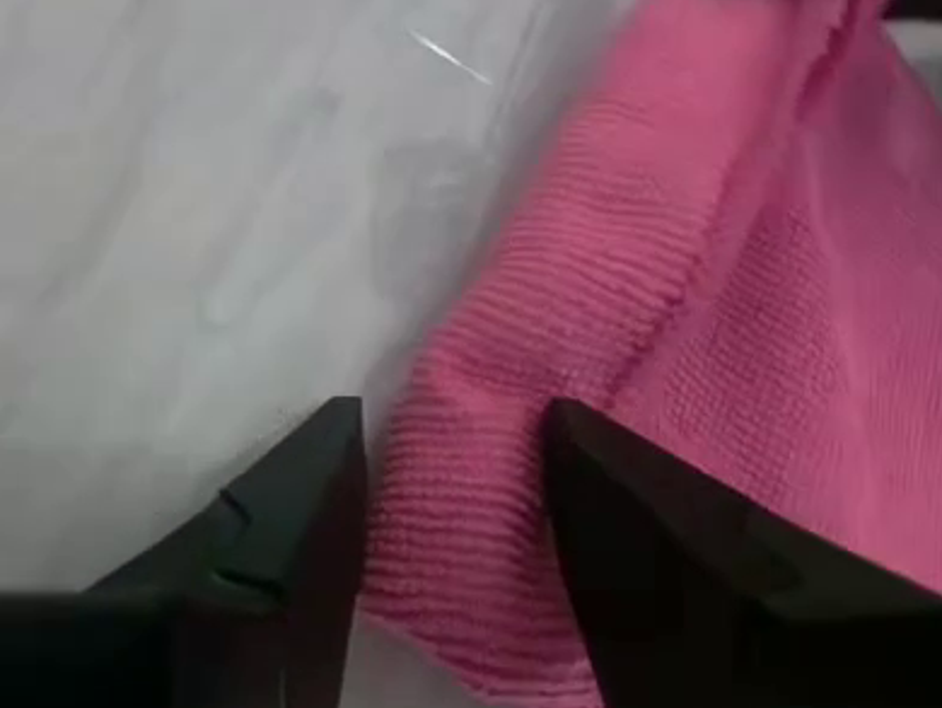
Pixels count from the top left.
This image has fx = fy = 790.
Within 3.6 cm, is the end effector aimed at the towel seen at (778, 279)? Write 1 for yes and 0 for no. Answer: 0
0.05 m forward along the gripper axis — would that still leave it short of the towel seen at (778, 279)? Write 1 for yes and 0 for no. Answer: 0
